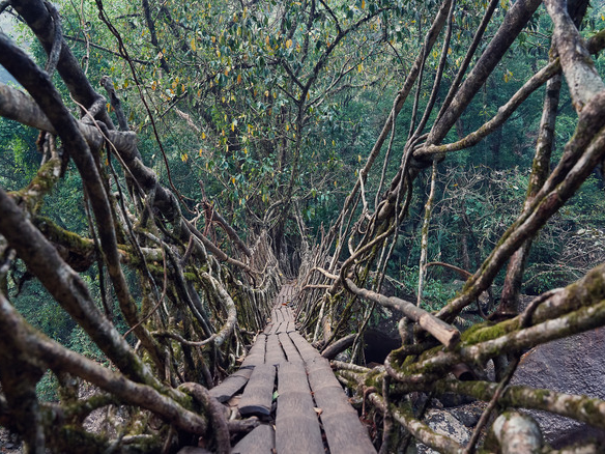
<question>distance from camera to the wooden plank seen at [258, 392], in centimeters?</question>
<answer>roughly 233.2 centimeters</answer>
